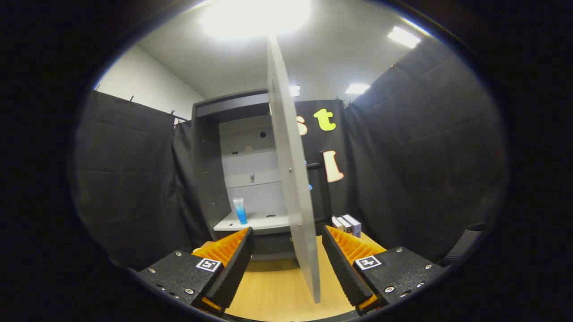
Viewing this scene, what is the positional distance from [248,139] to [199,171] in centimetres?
36.8

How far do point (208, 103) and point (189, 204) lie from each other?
0.87 meters

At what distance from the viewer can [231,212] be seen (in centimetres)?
72.6

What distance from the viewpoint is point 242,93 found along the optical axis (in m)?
0.53

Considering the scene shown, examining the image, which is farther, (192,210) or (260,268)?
(192,210)

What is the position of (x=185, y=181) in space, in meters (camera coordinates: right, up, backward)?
(-0.821, -0.135, -0.942)

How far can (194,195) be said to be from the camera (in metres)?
0.93

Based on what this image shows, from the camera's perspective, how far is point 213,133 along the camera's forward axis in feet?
2.31

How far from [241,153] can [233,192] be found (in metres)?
0.26

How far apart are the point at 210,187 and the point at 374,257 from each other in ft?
2.17

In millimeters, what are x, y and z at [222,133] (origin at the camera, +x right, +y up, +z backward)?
(-394, 225, -780)

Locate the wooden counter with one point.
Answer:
(277, 286)

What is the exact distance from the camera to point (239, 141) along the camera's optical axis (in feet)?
2.60

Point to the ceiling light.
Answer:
[255,15]

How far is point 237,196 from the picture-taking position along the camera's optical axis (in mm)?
804

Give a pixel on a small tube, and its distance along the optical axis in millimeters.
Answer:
(240,210), 544 millimeters

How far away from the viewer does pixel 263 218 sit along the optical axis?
59.6cm

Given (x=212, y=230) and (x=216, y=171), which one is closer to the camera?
(x=212, y=230)

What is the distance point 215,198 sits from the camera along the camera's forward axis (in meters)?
0.61

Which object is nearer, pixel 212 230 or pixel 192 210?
pixel 212 230

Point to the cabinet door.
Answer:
(291, 179)
